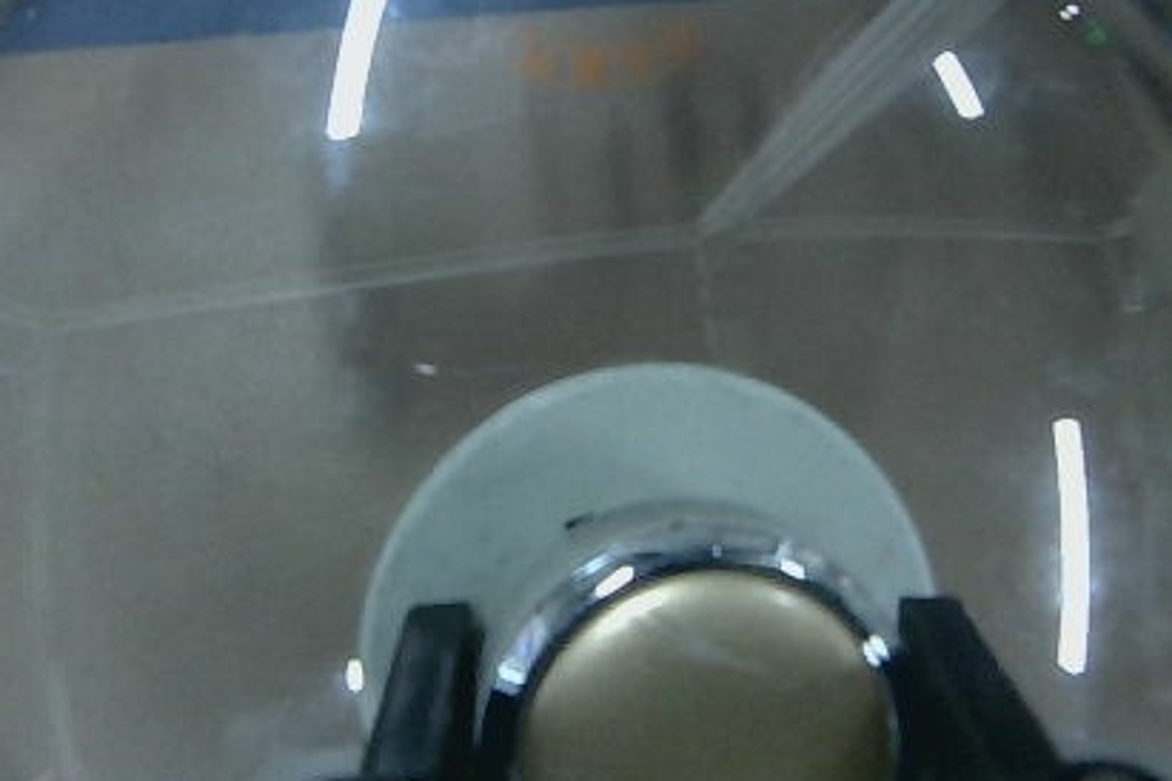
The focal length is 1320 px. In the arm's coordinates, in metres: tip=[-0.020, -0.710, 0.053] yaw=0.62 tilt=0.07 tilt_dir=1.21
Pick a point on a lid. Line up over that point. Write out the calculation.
Lid: pixel (648, 101)
Where the gripper would land: (680, 677)
Gap right in the image: about 0.002 m
Gap up in the image: about 0.071 m
Image right, in the arm's axes = (cos(yaw), sin(yaw)) = (cos(0.62), sin(0.62)) = (0.814, 0.581)
Image up, in the arm's axes = (-sin(yaw), cos(yaw)) = (-0.581, 0.814)
Move = gap right * image right + gap up * image up = 0.002 * (0.814, 0.581) + 0.071 * (-0.581, 0.814) = (-0.040, 0.059) m
New position = tip + move = (-0.020, -0.710) + (-0.040, 0.059) = (-0.060, -0.651) m
Length of the move = sqrt((-0.040)^2 + 0.059^2) = 0.071 m
Lined up to begin with (within 0.02 m)? 0.071 >= 0.02, so no
